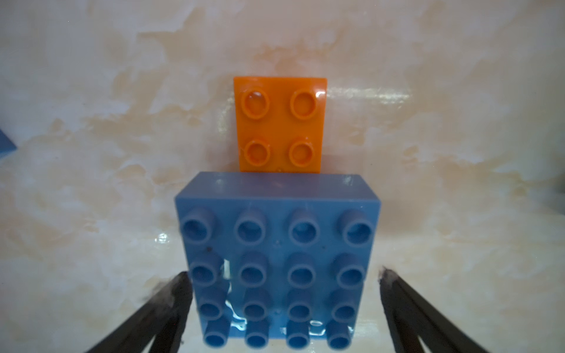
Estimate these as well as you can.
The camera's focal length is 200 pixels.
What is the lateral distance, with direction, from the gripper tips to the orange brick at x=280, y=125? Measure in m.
Left by 0.001 metres.
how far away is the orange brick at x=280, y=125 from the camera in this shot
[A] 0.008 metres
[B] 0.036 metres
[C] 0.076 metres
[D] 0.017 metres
[C] 0.076 metres
